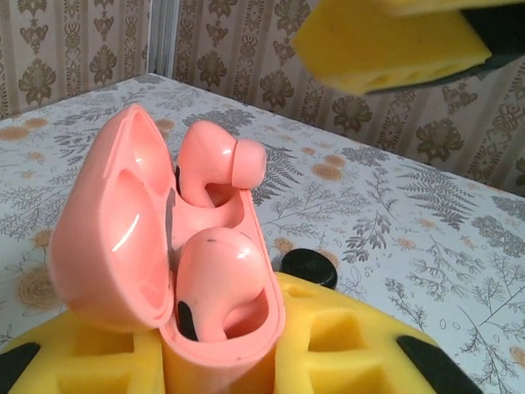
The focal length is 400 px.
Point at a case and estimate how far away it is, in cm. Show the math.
Pixel: (219, 350)
Edge pixels: (74, 187), (276, 343)
Span in the image = √((276 - 74)² + (343 - 187)²) = 255 px
True span ≈ 4.1 cm
Depth = focal length · true span / span in the image = 400 · 4.1 / 255 = 6.4 cm
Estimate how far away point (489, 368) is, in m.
0.296
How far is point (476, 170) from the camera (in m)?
0.614
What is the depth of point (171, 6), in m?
0.781
